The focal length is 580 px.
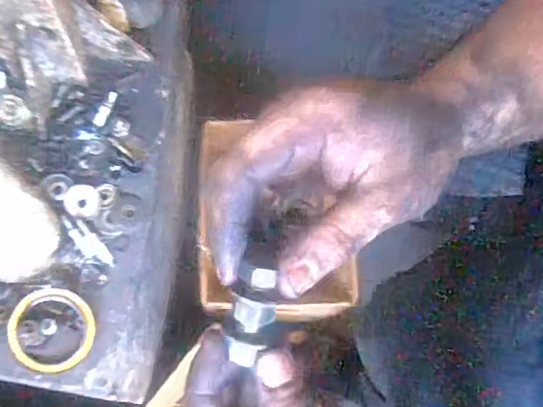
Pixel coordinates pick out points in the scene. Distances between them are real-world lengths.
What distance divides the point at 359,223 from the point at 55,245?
0.55 m

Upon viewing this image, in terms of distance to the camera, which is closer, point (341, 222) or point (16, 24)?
point (341, 222)

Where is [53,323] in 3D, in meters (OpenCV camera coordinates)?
(-0.263, 0.145, 0.682)

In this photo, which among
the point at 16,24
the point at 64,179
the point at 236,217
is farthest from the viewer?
the point at 64,179

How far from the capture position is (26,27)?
65.6 centimetres

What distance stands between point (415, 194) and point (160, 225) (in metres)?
0.60

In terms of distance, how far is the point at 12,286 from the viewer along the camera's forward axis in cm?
70.0

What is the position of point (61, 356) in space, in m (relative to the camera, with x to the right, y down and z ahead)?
(-0.253, 0.185, 0.682)

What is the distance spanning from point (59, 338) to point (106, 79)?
0.36m

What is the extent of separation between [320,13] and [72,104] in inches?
23.91

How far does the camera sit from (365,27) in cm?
122.2

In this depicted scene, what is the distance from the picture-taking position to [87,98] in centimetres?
78.2

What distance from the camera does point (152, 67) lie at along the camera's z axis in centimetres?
83.0

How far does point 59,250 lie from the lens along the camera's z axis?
71.1 centimetres

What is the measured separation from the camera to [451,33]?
1223 millimetres

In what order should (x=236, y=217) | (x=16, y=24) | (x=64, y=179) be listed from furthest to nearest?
(x=64, y=179), (x=16, y=24), (x=236, y=217)

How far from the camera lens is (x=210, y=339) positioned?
0.24 m

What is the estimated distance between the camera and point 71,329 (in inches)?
27.15

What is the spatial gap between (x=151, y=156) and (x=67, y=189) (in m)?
0.12

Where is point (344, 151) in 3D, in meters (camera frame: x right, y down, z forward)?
(0.029, -0.021, 0.238)

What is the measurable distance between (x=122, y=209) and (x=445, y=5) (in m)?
0.80

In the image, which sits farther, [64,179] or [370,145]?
[64,179]

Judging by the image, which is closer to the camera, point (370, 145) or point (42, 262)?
point (370, 145)
